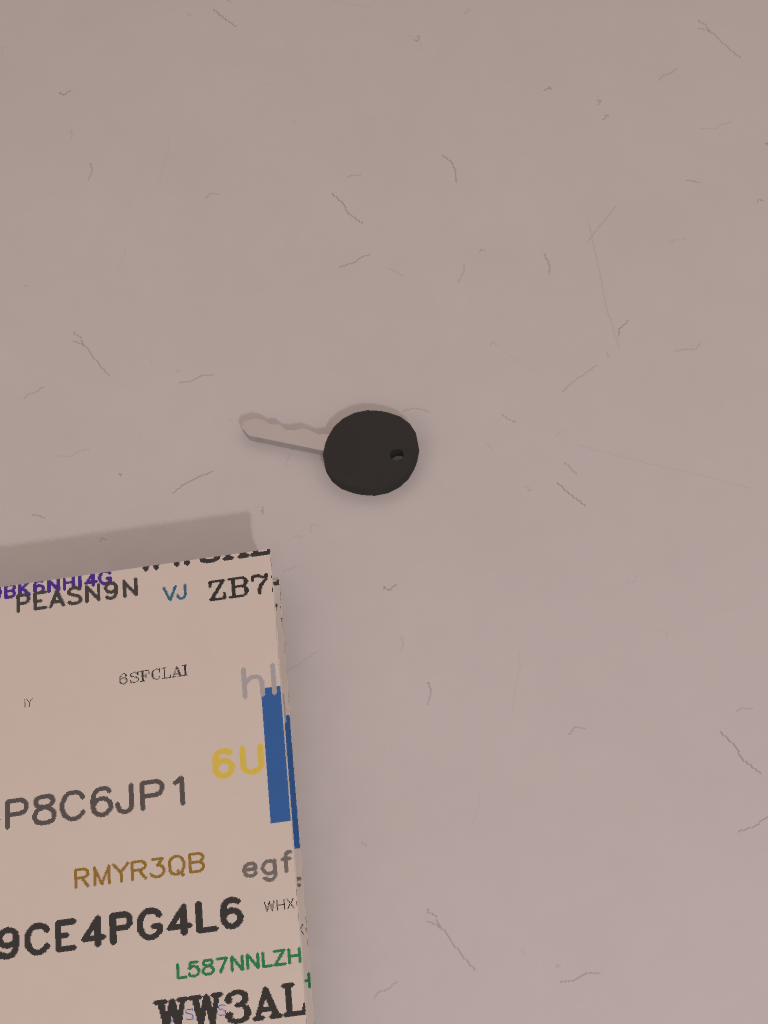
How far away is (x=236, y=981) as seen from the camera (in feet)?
2.11

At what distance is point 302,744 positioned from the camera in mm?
697

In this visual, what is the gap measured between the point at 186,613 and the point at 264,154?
179 millimetres

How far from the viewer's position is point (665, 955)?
652 mm

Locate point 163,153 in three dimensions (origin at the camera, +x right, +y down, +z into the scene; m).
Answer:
(-0.070, -0.114, 0.818)

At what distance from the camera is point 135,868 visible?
66.3 cm

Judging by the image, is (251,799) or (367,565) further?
(367,565)

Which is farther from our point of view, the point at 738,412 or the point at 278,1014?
the point at 738,412

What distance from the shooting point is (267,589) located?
2.311 ft

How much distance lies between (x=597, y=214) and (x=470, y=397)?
76 mm

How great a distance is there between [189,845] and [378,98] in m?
0.27

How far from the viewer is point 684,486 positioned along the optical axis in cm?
72.7

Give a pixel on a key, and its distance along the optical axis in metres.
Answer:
(352, 449), 0.743 metres

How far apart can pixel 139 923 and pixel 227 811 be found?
37mm

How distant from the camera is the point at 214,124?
82.2cm

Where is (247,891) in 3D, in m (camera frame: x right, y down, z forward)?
(-0.035, 0.096, 0.656)

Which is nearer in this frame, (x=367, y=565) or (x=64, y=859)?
(x=64, y=859)

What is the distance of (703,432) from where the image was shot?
2.414ft
